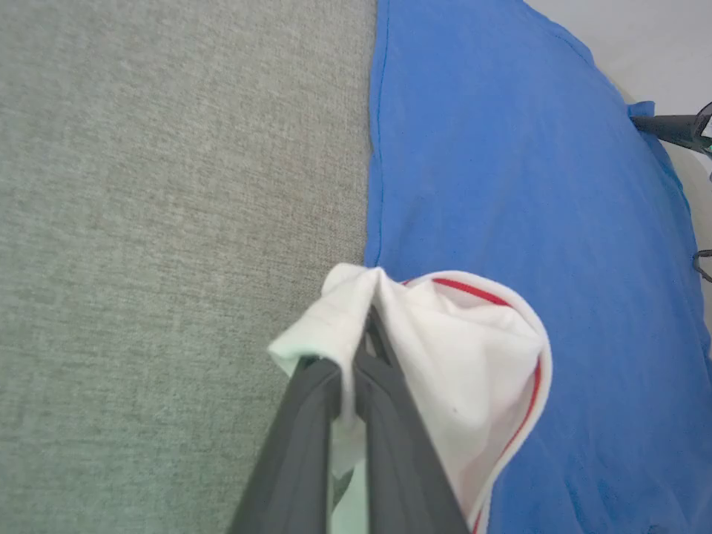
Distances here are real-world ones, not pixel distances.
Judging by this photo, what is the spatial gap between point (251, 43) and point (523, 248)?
6.21 inches

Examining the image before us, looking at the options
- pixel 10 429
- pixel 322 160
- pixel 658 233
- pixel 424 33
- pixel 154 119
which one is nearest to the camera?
pixel 10 429

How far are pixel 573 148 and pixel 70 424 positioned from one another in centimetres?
29.0

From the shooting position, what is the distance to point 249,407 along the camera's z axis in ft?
0.385

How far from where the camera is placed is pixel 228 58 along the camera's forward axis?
0.435 ft

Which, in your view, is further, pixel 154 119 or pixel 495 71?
pixel 495 71

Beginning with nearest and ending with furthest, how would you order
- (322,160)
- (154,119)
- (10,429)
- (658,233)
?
(10,429), (154,119), (322,160), (658,233)

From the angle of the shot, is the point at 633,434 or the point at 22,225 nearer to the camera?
the point at 22,225

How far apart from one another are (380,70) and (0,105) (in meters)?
0.140

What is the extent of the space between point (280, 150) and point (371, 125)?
46 mm

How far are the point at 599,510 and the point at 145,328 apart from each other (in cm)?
21.9

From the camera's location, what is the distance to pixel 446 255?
15.7 centimetres

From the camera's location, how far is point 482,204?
0.177m

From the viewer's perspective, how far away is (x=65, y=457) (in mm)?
95

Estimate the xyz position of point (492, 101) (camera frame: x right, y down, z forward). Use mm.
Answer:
(77, -94, 202)

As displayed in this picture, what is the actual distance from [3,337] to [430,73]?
0.197 meters

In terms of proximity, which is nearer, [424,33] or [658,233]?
[424,33]

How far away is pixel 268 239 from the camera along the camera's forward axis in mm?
126

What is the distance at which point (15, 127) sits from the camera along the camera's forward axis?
0.323ft

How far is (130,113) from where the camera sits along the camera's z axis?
0.113 m

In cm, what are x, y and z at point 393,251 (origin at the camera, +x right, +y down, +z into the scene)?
(1.5, -0.6, 14.7)

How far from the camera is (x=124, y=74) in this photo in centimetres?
11.4

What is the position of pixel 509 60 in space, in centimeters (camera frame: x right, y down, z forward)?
(9.6, -13.0, 22.2)
